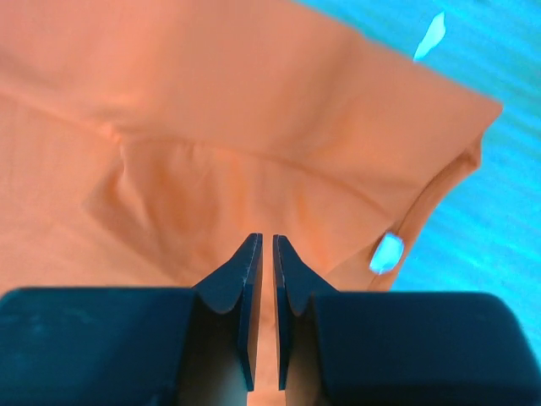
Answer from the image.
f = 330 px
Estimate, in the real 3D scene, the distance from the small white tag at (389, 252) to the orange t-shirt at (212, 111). About 15.0 centimetres.
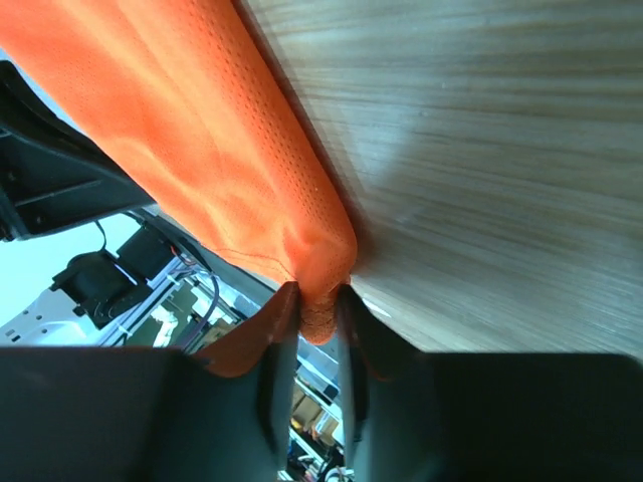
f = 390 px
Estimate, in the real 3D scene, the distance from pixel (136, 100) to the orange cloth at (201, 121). About 3.1 centimetres.
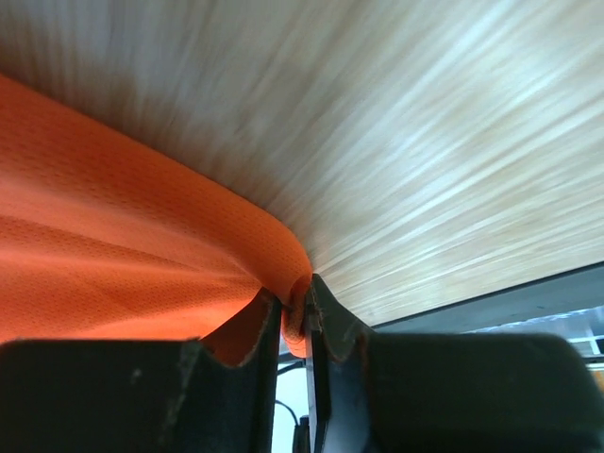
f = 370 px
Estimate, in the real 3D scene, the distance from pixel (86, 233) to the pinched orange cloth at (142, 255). About 1.9 centimetres.
